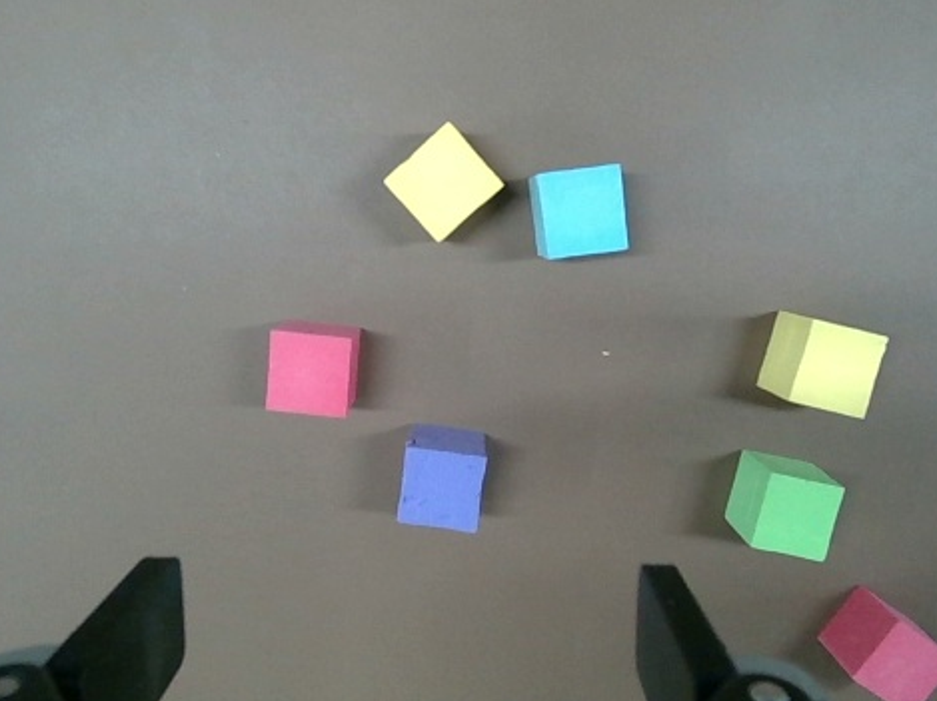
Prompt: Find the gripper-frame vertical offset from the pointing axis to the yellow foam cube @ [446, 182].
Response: It's 11.9 cm up.

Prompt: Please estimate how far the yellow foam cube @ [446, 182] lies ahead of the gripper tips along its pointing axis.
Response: About 39.5 cm along the axis.

